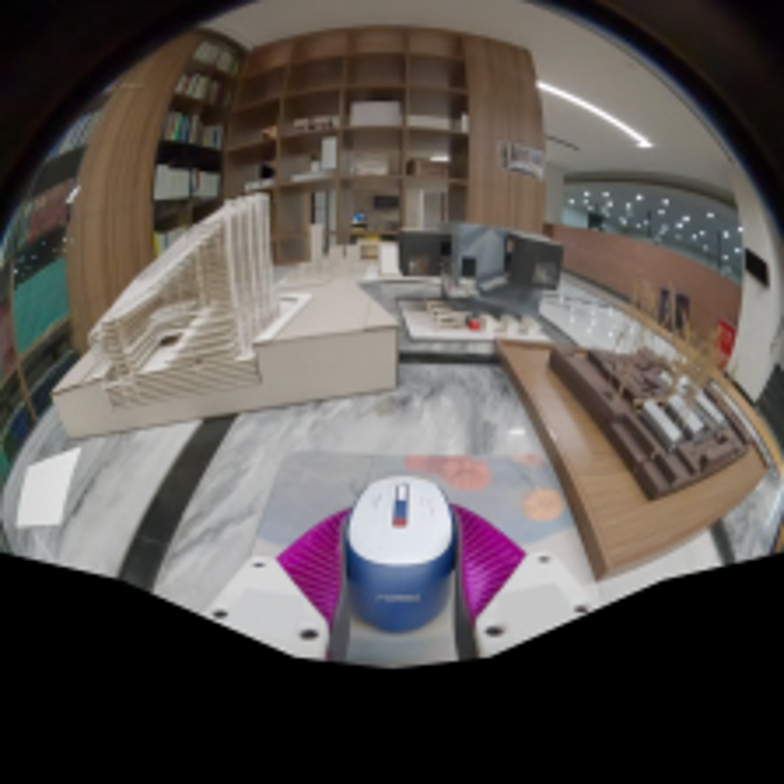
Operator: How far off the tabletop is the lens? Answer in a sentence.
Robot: The lens's height over the tabletop is 21.2 cm.
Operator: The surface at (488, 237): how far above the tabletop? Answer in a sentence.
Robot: Relative to the tabletop, the height of the surface at (488, 237) is 19.0 cm.
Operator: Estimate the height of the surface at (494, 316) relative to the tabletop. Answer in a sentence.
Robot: Measured up from the tabletop, the surface at (494, 316) is at 3.1 cm.
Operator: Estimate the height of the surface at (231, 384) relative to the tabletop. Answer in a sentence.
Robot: Measured up from the tabletop, the surface at (231, 384) is at 3.9 cm.
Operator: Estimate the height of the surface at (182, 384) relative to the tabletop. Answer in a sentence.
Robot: Relative to the tabletop, the height of the surface at (182, 384) is 5.0 cm.
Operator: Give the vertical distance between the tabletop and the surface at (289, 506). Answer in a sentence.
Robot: Relative to the tabletop, the height of the surface at (289, 506) is 0.0 cm.
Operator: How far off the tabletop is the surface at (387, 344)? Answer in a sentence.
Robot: Measured up from the tabletop, the surface at (387, 344) is at 6.4 cm.
